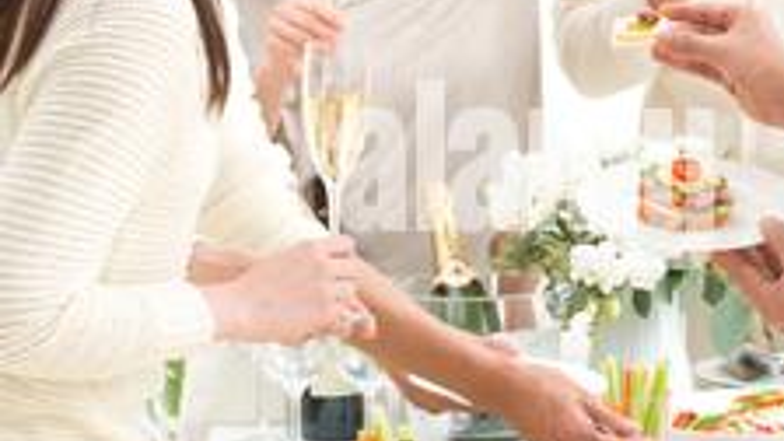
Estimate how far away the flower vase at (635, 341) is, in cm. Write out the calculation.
Endpoints: (591, 347), (687, 347)
True size ≈ 10.6 cm
Size in the image = 687 - 591 = 96 px
Focal length ≈ 2490 px
Distance = focal length · true size / size in the image = 2490 · 10.6 / 96 = 274.9 cm
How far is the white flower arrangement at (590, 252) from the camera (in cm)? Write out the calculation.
Endpoints: (493, 266), (688, 267)
True size ≈ 21.6 cm
Size in the image = √((688 - 493)² + (267 - 266)²) = 195 px
Distance = focal length · true size / size in the image = 2490 · 21.6 / 195 = 275.8 cm
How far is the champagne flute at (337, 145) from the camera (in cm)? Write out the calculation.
Endpoints: (339, 36), (339, 233)
True size ≈ 19.1 cm
Size in the image = 233 - 36 = 197 px
Distance = focal length · true size / size in the image = 2490 · 19.1 / 197 = 241.4 cm
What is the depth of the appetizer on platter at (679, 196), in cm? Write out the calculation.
Endpoints: (637, 194), (731, 194)
True size ≈ 10.7 cm
Size in the image = 731 - 637 = 94 px
Distance = focal length · true size / size in the image = 2490 · 10.7 / 94 = 283.4 cm
